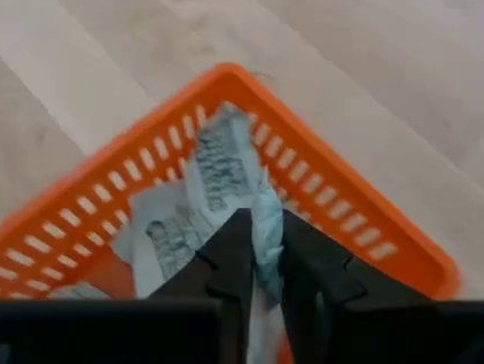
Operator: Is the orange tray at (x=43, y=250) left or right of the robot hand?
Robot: left
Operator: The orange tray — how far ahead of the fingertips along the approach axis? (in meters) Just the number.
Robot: 0.017
